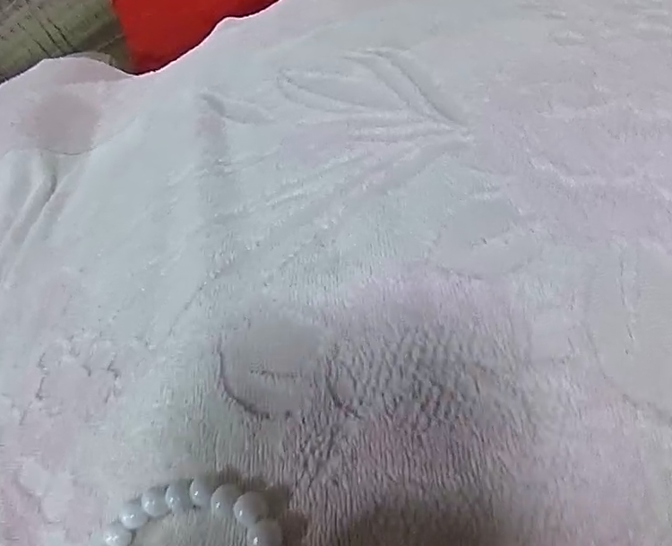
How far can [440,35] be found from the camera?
11.68 inches

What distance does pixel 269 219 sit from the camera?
229 mm

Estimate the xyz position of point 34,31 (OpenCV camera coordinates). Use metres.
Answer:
(-0.472, -0.447, 0.774)

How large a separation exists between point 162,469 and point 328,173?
5.46 inches

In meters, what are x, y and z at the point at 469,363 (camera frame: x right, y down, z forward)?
(0.038, 0.024, 0.151)

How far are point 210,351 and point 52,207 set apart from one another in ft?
0.856

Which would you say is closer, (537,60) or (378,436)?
(378,436)

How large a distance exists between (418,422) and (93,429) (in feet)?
0.412

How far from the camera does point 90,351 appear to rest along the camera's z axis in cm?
22.4

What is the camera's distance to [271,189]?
9.70 inches

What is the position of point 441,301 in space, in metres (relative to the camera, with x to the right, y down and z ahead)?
(0.032, 0.008, 0.168)

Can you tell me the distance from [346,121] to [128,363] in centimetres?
15.0

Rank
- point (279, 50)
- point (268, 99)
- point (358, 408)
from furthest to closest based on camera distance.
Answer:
point (279, 50), point (268, 99), point (358, 408)

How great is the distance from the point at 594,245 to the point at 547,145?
0.055 metres

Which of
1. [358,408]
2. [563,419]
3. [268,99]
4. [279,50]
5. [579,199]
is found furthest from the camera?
[279,50]

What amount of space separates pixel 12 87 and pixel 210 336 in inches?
19.20

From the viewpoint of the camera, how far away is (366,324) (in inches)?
6.78

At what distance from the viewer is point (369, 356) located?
6.45 inches

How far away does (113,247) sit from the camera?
0.279m

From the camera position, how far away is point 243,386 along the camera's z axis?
0.568 feet

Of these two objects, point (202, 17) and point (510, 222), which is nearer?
point (510, 222)

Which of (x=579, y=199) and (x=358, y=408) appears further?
(x=579, y=199)

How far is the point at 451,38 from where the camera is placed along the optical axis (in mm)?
290
